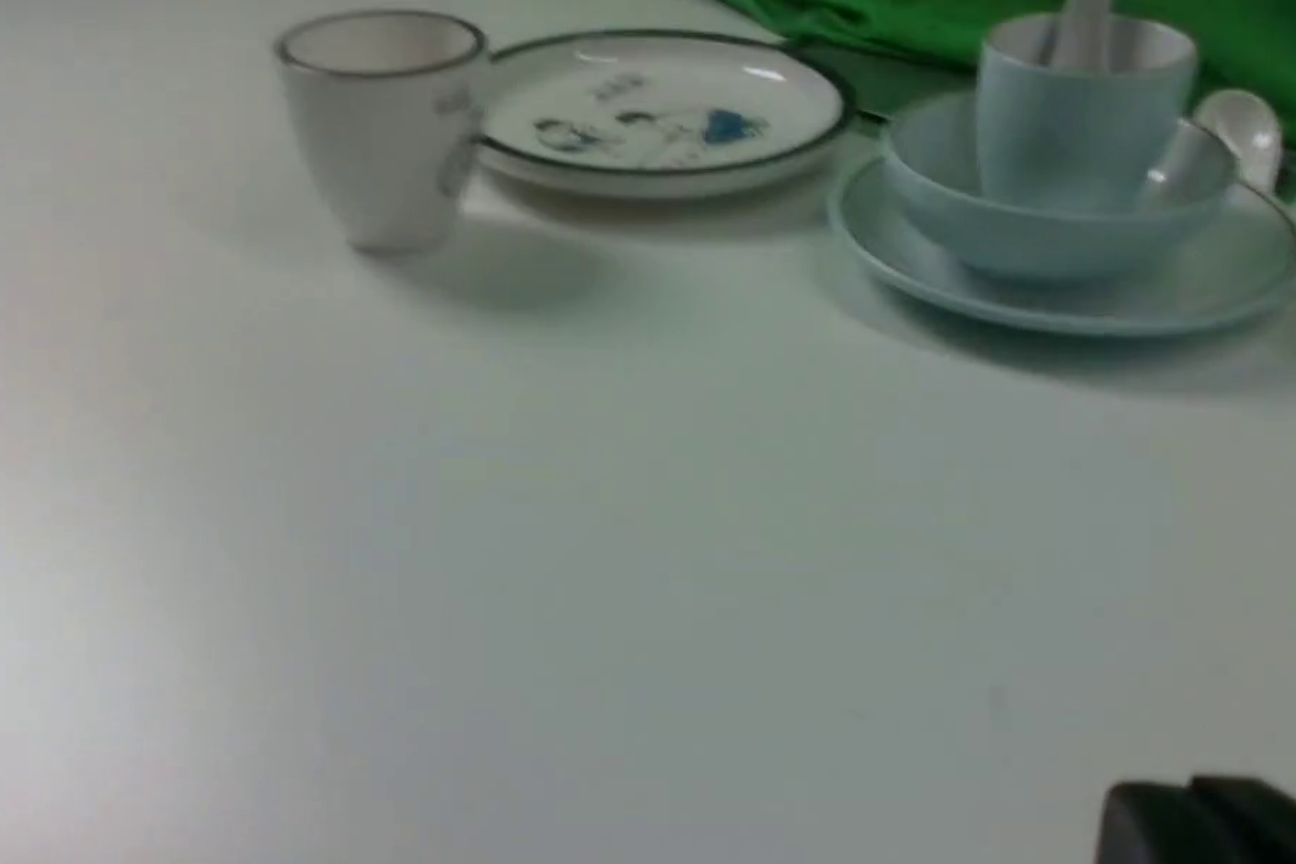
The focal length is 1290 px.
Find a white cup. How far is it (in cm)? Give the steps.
Location: (358, 130)
Endpoints: (295, 131), (477, 131)
Span in the image = 477 - 295 = 182 px
Real span: about 6.4 cm
Distance = focal length * real span / span in the image = 1290 * 6.4 / 182 = 45.4 cm
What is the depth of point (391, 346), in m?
0.436
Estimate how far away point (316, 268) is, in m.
0.477
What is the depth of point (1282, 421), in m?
0.427
